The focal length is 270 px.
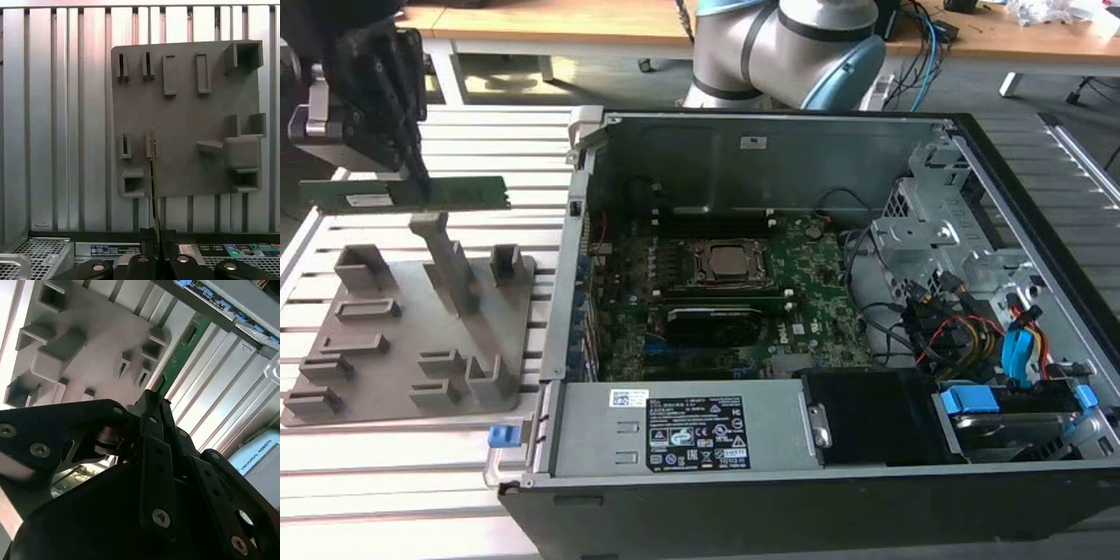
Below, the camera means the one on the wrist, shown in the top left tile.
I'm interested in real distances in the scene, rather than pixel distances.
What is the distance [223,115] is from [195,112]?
39 mm

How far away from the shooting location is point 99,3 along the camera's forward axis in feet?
1.274

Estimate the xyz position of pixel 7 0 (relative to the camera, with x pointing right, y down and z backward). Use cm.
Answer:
(-19.5, -20.5, -38.9)

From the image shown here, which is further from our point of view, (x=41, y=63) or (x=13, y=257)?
(x=41, y=63)

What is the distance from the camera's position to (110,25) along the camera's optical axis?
0.393 metres

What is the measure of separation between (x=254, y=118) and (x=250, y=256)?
179 millimetres

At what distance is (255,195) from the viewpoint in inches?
15.32

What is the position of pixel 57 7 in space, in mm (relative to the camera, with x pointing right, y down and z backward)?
(-120, -195, -390)

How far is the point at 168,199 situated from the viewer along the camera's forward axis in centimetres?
39.2

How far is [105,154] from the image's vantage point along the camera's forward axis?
392 mm

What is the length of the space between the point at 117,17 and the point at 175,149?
20.9cm

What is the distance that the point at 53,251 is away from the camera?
1.136 feet

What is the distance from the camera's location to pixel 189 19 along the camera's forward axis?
394mm

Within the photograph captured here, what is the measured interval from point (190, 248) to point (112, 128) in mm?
197

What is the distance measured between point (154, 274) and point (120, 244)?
0.960ft

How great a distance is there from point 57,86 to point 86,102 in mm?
49

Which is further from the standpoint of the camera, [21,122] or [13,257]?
[21,122]

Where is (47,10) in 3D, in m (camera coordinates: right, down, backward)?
(-0.135, -0.189, -0.389)

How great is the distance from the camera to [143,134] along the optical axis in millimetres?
383

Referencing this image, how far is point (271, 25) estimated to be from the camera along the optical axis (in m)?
0.389
